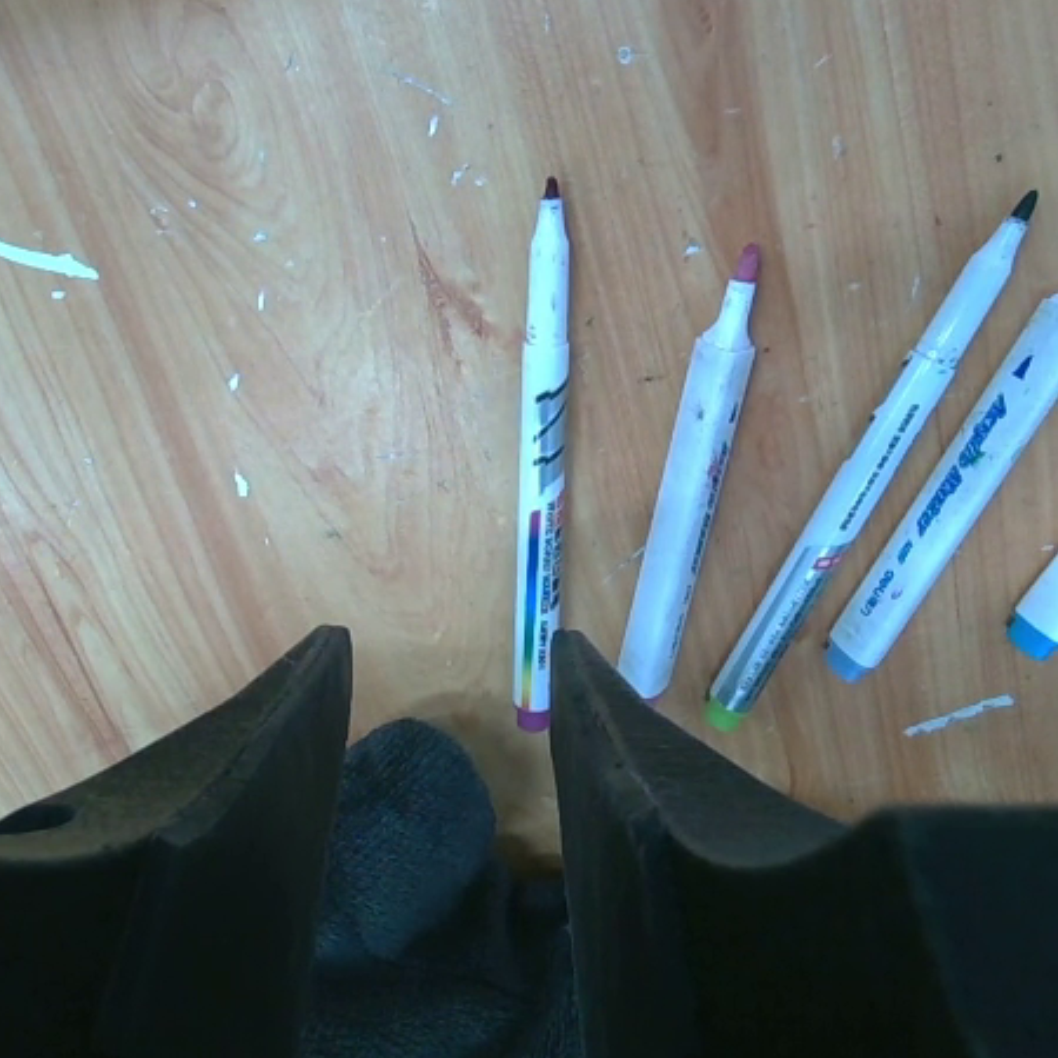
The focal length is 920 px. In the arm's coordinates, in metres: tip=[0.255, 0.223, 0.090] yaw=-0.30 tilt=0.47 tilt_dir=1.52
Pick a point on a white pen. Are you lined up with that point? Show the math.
White pen: at (1049, 351)
Where the gripper would land: (499, 488)
Offset right in the image ≈ 0.111 m
Offset up in the image ≈ 0.038 m
Image right, in the arm's axes = (cos(yaw), sin(yaw)) = (cos(-0.30), sin(-0.30)) = (0.955, -0.296)
Image up, in the arm's axes = (-sin(yaw), cos(yaw)) = (0.296, 0.955)
Move = offset right * image right + offset up * image up = 0.111 * (0.955, -0.296) + 0.038 * (0.296, 0.955) = (0.117, 0.003) m
Target = tip + move = (0.255, 0.223) + (0.117, 0.003) = (0.372, 0.226) m
Distance to move = sqrt(0.117^2 + 0.003^2) = 0.117 m
Lined up (within 0.02 m)? 0.117 >= 0.02, so no
